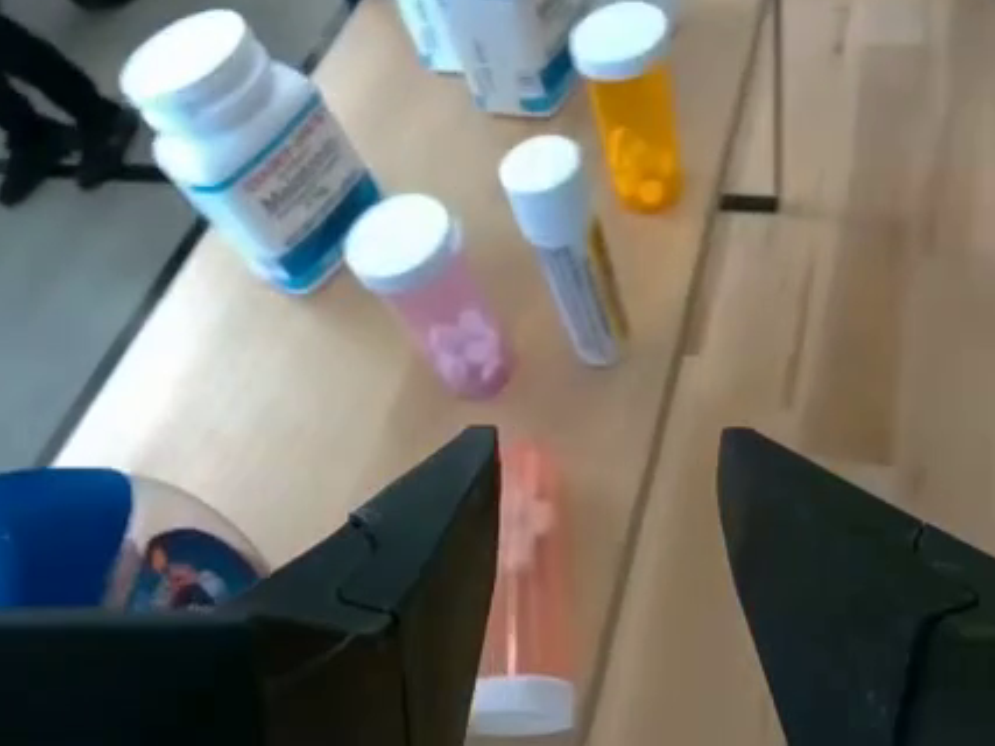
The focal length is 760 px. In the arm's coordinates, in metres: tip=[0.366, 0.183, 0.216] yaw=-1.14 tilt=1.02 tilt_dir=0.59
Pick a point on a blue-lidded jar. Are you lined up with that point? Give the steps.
Blue-lidded jar: at (3, 549)
Going straight down, the gripper lands at: (743, 734)
Offset right in the picture: about -0.101 m
Offset up in the picture: about -0.005 m, after correcting for the viewing angle (in raw pixels, the point is above the landing spot)
Picture right, in the arm's axes = (cos(yaw), sin(yaw)) = (cos(-1.14), sin(-1.14)) = (0.418, -0.909)
Picture up, in the arm's axes = (-sin(yaw), cos(yaw)) = (0.909, 0.418)
Move = offset right * picture right + offset up * picture up = -0.101 * (0.418, -0.909) + (-0.005) * (0.909, 0.418) = (-0.047, 0.090) m
Goal = tip + move = (0.366, 0.183) + (-0.047, 0.090) = (0.319, 0.273) m
Distance to move = sqrt((-0.047)^2 + 0.090^2) = 0.102 m
Lined up (within 0.02 m)? 0.102 >= 0.02, so no
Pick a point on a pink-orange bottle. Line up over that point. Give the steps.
Pink-orange bottle: at (527, 583)
Going straight down, the gripper lands at: (743, 734)
Offset right in the picture: about -0.039 m
Offset up in the picture: about 0.013 m
Picture right, in the arm's axes = (cos(yaw), sin(yaw)) = (cos(-1.14), sin(-1.14)) = (0.418, -0.909)
Picture up, in the arm's axes = (-sin(yaw), cos(yaw)) = (0.909, 0.418)
Move = offset right * picture right + offset up * picture up = -0.039 * (0.418, -0.909) + 0.013 * (0.909, 0.418) = (-0.004, 0.041) m
Goal = tip + move = (0.366, 0.183) + (-0.004, 0.041) = (0.362, 0.224) m
Distance to move = sqrt((-0.004)^2 + 0.041^2) = 0.041 m
Lined up already (within 0.02 m)? 0.041 >= 0.02, so no
